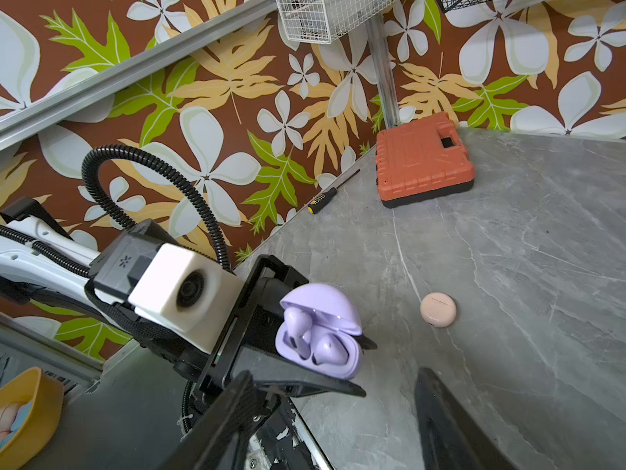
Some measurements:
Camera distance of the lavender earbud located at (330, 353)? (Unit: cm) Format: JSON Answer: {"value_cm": 13}
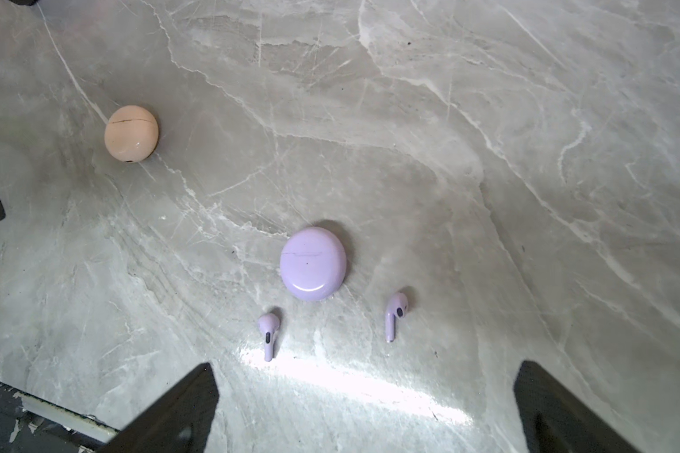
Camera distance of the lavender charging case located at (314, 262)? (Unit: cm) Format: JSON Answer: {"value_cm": 21}
